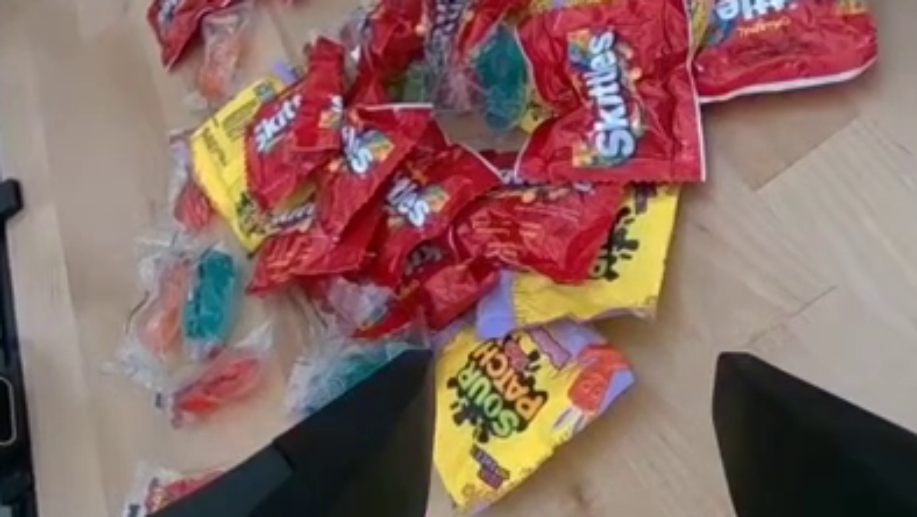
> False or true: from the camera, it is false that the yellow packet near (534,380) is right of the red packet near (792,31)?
True
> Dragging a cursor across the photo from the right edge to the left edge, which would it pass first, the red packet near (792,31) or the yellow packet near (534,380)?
The red packet
